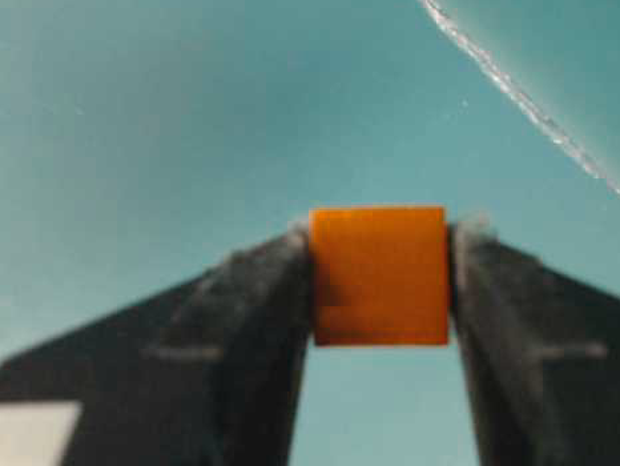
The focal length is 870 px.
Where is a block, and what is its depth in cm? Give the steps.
Pixel: (378, 274)
Edges: (378, 206), (382, 346)
Size in pixels = √((382 - 378)² + (346 - 206)²) = 140 px
Actual size ≈ 2.3 cm
Distance = focal length · actual size / size in pixels = 870 · 2.3 / 140 = 14.3 cm
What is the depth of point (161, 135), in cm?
31.3
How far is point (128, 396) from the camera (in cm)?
8.2
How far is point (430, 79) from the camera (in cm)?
31.1
